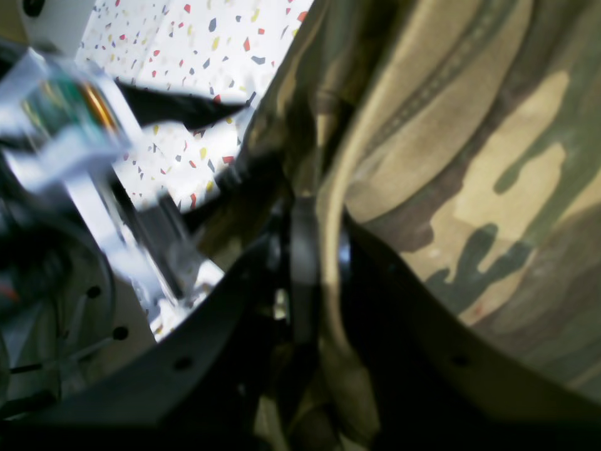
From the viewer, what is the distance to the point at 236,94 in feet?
1.15

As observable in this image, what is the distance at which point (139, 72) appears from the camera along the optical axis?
480 millimetres

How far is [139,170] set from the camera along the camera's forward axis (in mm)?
444

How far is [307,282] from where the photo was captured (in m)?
0.09

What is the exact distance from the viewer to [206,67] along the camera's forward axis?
1.269ft

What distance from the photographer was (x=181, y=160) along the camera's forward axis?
0.39 meters

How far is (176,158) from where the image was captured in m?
0.40

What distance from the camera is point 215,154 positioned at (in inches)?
13.94
